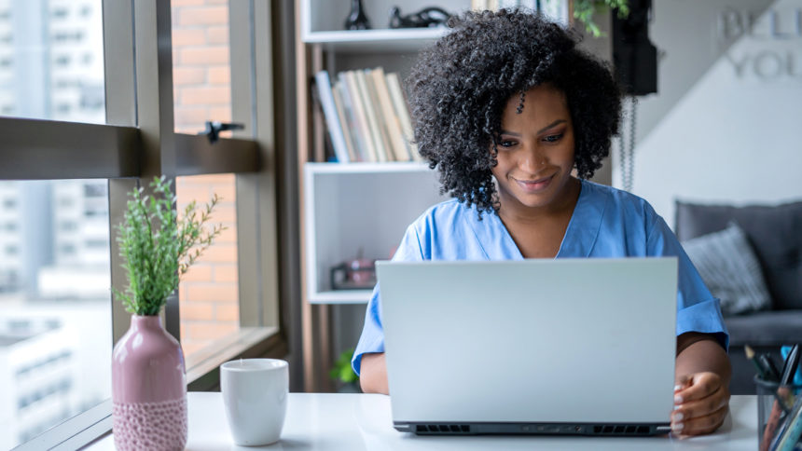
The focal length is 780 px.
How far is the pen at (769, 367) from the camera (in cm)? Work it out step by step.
Edges: (760, 354), (778, 382)
Real size parallel to the image plane ≈ 3.8 cm
Size in pixels = √((778 − 760)² + (382 − 354)²) = 33 px
Distance from the camera = focal length × real size ÷ size in pixels = 780 × 3.8 ÷ 33 = 89.8 cm
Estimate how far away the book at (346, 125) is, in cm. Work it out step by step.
Edges: (335, 80), (356, 161)
Real size parallel to the image plane ≈ 26.8 cm
Size in pixels = √((356 − 335)² + (161 − 80)²) = 84 px
Distance from the camera = focal length × real size ÷ size in pixels = 780 × 26.8 ÷ 84 = 248.9 cm
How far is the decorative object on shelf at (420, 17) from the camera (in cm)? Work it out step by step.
Edges: (389, 17), (451, 17)
Real size parallel to the image plane ≈ 19.8 cm
Size in pixels = 451 − 389 = 62 px
Distance from the camera = focal length × real size ÷ size in pixels = 780 × 19.8 ÷ 62 = 249.1 cm
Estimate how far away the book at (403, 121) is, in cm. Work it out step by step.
Edges: (390, 72), (417, 161)
Real size parallel to the image plane ≈ 29.3 cm
Size in pixels = √((417 − 390)² + (161 − 72)²) = 93 px
Distance from the camera = focal length × real size ÷ size in pixels = 780 × 29.3 ÷ 93 = 245.7 cm
